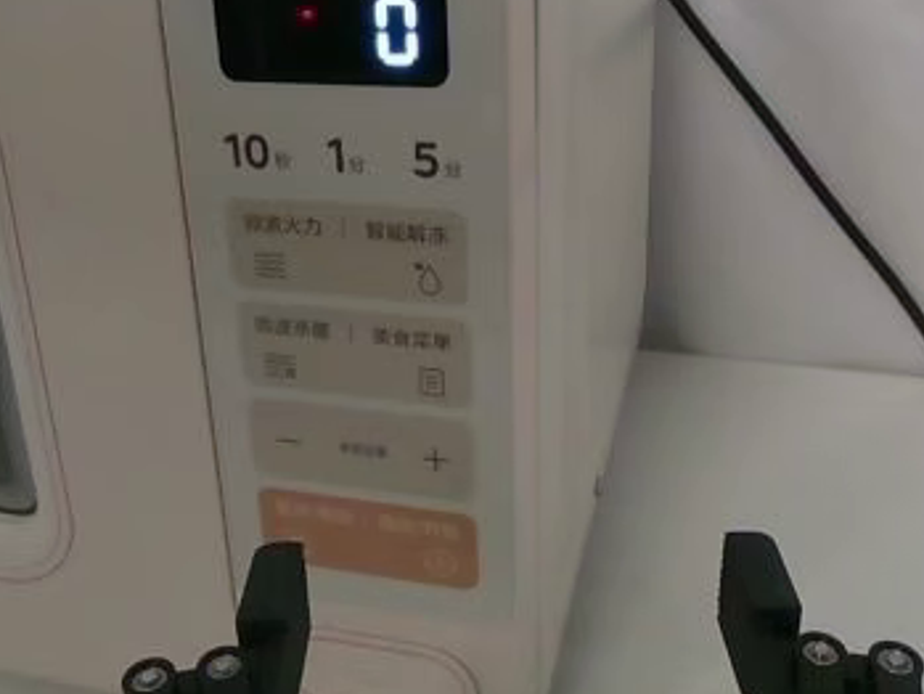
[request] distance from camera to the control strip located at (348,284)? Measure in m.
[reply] 0.243 m.
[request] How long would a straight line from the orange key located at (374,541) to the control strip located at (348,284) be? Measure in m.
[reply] 0.071 m.
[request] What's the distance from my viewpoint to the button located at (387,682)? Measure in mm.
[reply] 283 mm.
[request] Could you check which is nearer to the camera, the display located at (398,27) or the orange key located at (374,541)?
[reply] The display.
